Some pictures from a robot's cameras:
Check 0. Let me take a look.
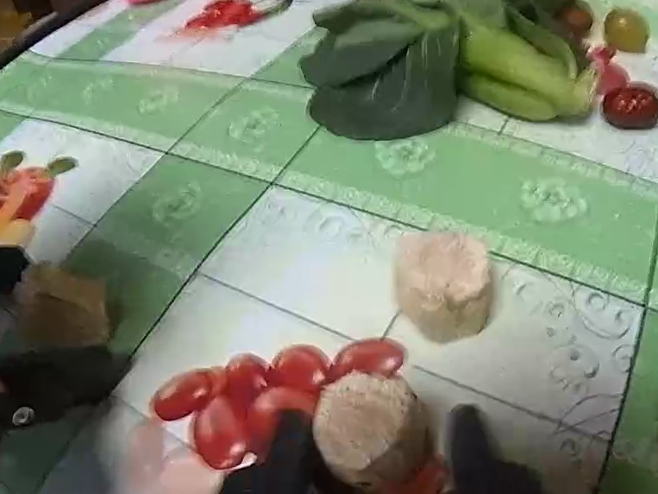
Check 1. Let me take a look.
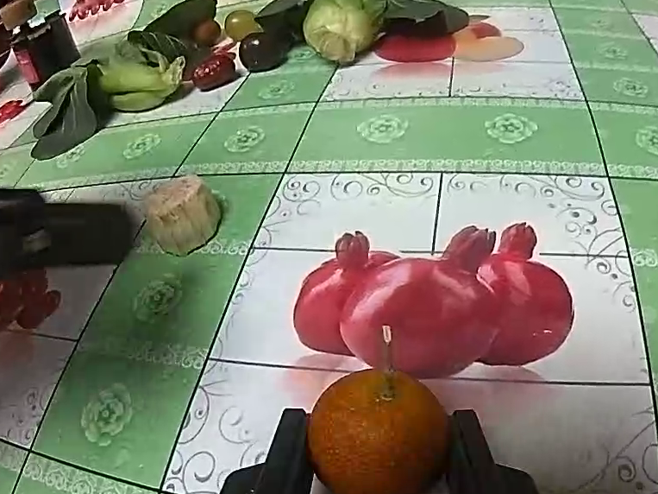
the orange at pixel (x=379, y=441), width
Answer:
About 29 millimetres.
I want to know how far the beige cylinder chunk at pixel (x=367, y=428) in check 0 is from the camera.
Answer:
About 112 millimetres.
